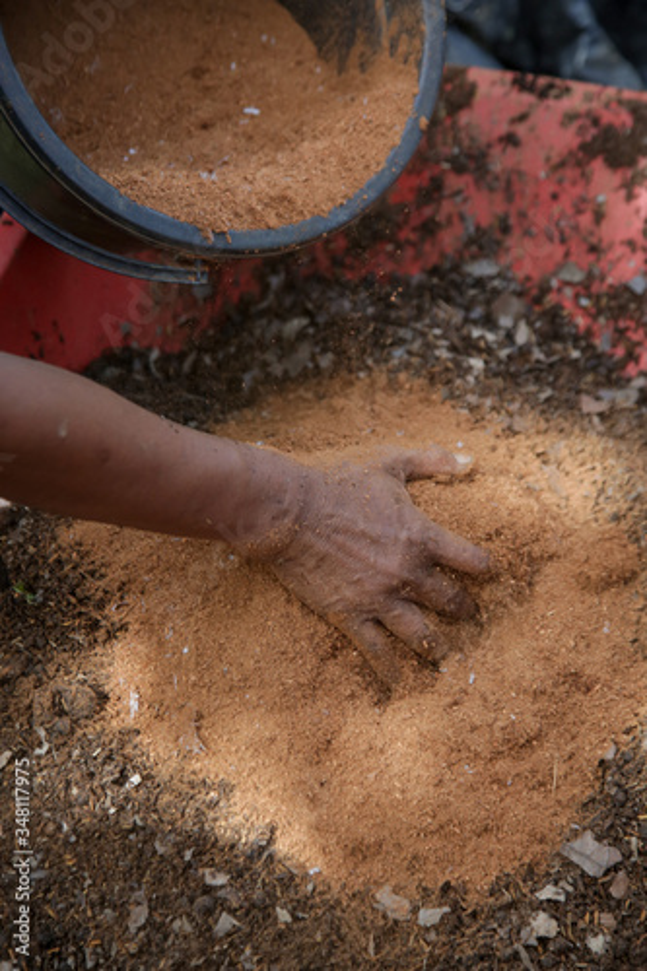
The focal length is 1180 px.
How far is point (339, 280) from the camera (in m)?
0.80
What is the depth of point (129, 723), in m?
0.65
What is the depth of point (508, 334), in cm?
79.5
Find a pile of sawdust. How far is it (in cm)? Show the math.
Pixel: (321, 698)
Opposite edges: (111, 705), (632, 620)
Apparent span = √((632 - 111)² + (705 - 620)²) = 528 px
Physical span ≈ 29.0 cm
Depth = focal length · physical span / apparent span = 1180 · 29.0 / 528 = 64.8 cm
